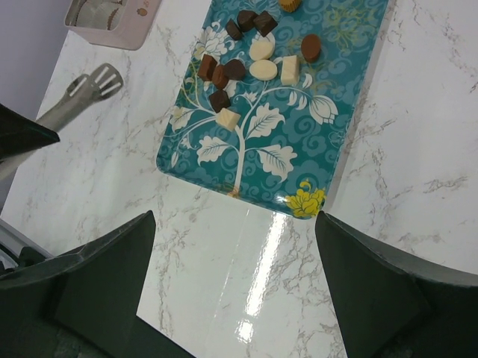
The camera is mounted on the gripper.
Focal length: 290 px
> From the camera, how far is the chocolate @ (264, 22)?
Approx. 409 millimeters.
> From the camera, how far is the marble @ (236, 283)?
Approx. 375 millimeters.
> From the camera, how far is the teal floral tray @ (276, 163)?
Approx. 377 millimeters.
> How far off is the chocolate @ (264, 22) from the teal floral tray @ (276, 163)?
Approx. 204 millimeters.
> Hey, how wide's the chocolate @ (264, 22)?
Approx. 25 millimeters.
